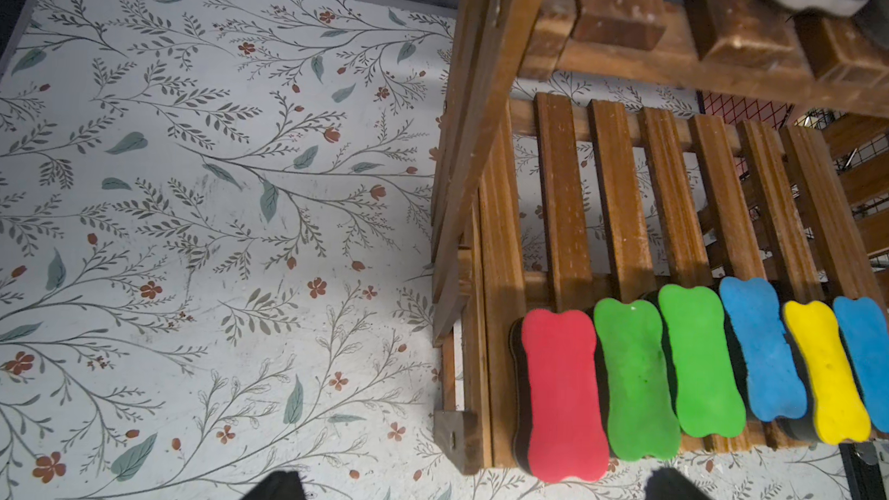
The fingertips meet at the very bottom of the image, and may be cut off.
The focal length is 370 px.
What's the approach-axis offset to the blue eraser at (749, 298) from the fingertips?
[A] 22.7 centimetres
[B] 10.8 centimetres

[B]

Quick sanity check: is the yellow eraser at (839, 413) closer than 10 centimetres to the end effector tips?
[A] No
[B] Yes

[A]

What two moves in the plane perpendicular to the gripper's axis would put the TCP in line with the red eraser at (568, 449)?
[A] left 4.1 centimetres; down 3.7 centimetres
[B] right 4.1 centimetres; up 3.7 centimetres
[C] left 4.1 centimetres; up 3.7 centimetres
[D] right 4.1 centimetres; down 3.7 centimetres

[D]

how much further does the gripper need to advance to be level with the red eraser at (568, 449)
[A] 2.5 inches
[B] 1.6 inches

[B]

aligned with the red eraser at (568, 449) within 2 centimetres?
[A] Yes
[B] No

[B]

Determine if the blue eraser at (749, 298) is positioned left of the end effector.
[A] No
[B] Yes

[A]

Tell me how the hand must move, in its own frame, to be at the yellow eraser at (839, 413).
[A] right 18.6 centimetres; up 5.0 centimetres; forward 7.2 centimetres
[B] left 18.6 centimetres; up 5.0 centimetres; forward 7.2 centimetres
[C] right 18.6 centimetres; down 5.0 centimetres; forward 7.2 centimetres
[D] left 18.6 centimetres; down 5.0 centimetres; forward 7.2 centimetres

[C]

